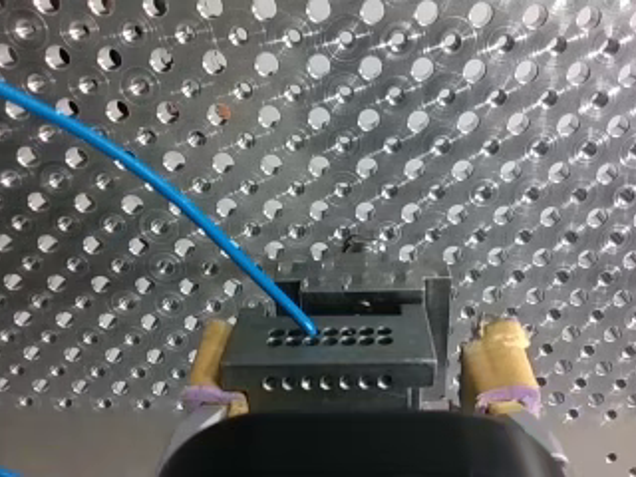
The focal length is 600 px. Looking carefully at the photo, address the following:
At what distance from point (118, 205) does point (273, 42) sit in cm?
9.9

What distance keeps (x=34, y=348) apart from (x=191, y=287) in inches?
3.42

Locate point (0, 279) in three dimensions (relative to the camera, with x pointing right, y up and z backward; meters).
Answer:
(-0.146, -0.019, -0.287)

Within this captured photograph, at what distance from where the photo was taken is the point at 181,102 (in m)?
0.25

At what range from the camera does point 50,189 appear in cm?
26.8

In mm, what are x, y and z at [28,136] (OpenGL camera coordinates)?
(-119, 42, -258)

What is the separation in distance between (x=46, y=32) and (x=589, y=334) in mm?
271

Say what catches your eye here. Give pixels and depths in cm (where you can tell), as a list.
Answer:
- blue cable (161, 189)
- connector (324, 348)
- holder (440, 299)
- perforated table (577, 150): 24.8 cm

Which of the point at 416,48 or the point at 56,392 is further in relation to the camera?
the point at 56,392

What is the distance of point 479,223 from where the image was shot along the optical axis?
264 millimetres

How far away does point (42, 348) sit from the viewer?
11.95 inches

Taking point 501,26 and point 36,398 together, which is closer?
point 501,26

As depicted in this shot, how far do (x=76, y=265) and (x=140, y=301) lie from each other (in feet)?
0.11

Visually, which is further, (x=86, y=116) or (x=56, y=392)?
(x=56, y=392)

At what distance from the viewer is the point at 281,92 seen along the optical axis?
0.805 ft

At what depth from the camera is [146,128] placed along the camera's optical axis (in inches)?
10.02

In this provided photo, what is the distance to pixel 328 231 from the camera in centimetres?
27.0

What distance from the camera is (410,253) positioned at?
27.3 centimetres
